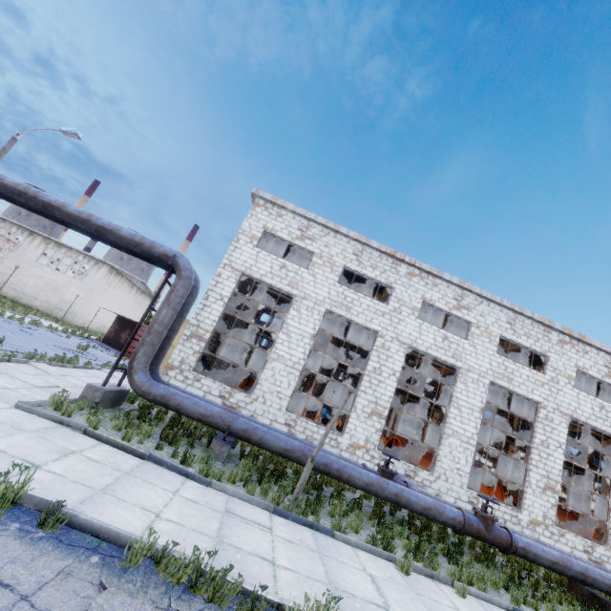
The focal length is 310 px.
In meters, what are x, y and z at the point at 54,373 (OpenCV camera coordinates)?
(-8.81, 2.40, 10.74)

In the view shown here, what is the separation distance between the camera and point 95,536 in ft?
12.4

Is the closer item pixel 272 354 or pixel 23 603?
pixel 23 603

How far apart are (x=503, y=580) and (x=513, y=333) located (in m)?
11.3

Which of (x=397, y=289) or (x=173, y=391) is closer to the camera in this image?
(x=173, y=391)

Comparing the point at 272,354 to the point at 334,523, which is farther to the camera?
the point at 272,354

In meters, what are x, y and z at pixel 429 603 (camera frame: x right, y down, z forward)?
(2.33, 5.61, 5.75)

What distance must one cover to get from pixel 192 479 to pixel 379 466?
21.4ft

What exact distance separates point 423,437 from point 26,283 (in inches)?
1809

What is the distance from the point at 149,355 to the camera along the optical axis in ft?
30.8

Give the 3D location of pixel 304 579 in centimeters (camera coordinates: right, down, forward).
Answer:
(-2, 431, 481)

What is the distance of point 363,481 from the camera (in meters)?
9.23

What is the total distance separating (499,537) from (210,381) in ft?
38.1

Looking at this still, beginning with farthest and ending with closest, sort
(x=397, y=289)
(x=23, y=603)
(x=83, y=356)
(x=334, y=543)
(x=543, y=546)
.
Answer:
(x=83, y=356) > (x=397, y=289) > (x=543, y=546) > (x=334, y=543) > (x=23, y=603)

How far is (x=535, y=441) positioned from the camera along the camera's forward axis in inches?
587

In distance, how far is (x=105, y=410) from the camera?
905 centimetres

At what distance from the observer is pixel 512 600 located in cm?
753

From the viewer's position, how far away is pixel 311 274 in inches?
607

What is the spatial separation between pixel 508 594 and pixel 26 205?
759 inches

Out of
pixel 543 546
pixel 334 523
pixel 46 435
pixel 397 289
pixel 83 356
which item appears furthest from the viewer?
pixel 83 356

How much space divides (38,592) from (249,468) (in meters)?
6.02

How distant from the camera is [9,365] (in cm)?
952

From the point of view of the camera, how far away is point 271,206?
1605 cm
